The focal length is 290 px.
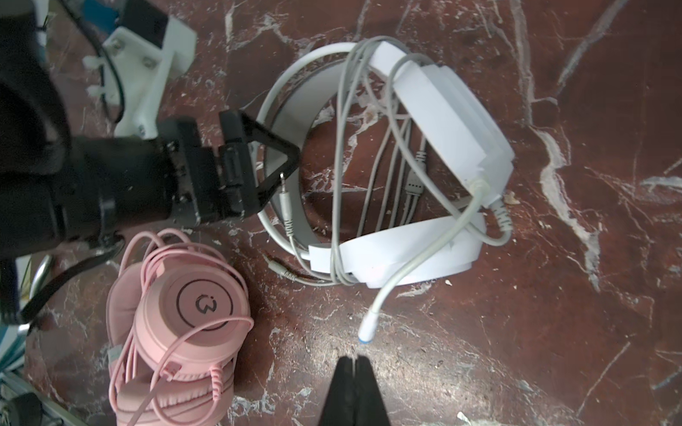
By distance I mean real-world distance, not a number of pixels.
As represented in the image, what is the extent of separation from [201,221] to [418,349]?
199 mm

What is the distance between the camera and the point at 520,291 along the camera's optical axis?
218 millimetres

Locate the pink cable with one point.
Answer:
(215, 380)

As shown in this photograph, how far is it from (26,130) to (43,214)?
45 millimetres

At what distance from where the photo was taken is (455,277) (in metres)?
0.238

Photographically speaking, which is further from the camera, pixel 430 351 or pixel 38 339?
pixel 38 339

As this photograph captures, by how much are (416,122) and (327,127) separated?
0.151 m

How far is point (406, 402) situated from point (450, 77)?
246mm

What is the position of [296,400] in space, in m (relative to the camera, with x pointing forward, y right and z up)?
(0.307, -0.045, -0.181)

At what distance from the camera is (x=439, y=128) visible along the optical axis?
0.149 m

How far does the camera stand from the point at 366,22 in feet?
0.894

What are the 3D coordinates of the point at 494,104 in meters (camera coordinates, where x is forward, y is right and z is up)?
(0.225, 0.123, 0.082)

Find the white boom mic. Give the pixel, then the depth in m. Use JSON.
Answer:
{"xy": [367, 331], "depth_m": 0.171}

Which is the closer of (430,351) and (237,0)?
(430,351)

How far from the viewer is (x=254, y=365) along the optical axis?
13.03 inches

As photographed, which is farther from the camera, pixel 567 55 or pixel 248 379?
pixel 248 379

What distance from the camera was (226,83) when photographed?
0.351 metres

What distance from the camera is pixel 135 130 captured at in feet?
0.652

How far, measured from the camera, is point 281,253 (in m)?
0.315

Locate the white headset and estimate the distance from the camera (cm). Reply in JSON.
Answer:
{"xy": [437, 104], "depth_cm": 14.9}
